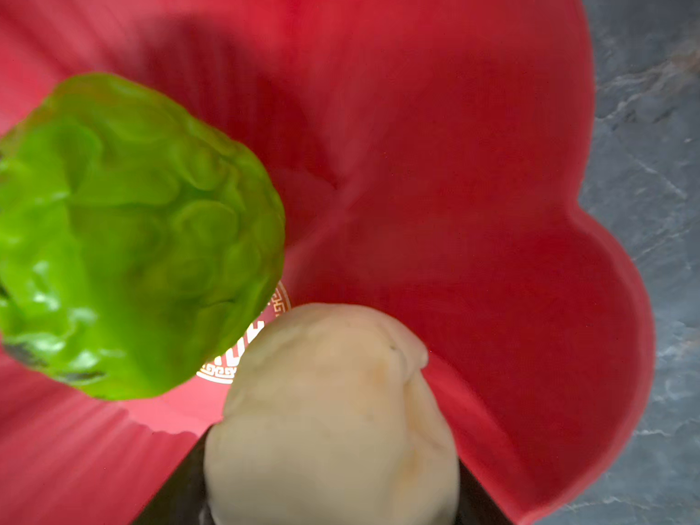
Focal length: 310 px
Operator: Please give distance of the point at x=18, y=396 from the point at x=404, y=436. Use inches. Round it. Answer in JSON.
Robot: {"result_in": 6}
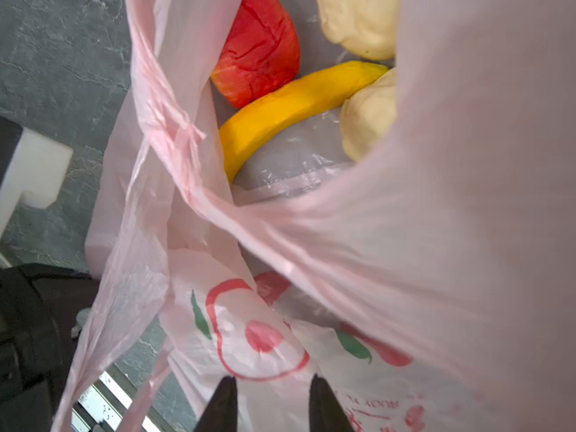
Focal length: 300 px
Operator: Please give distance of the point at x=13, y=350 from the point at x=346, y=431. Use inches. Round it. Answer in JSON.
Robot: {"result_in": 5}
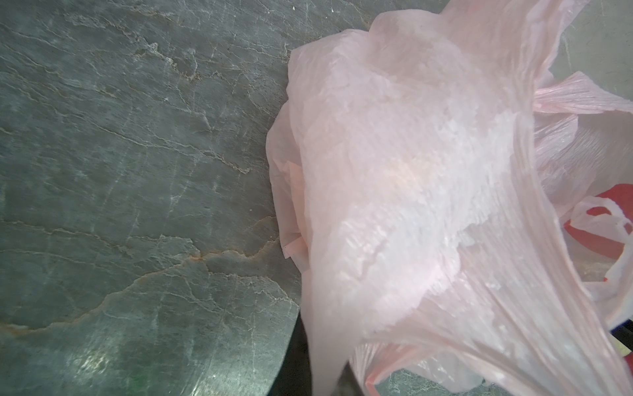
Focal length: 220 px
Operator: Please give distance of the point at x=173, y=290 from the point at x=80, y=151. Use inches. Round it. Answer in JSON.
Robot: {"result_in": 4}
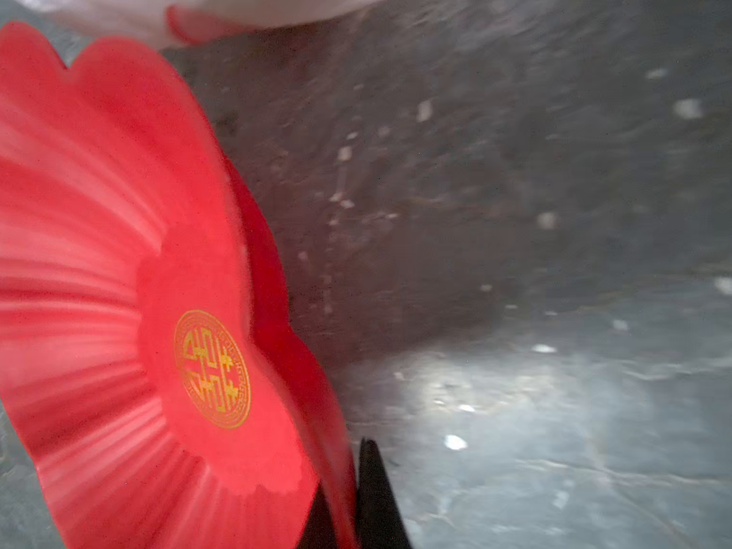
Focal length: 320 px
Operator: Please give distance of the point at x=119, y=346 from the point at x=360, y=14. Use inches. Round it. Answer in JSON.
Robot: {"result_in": 8}
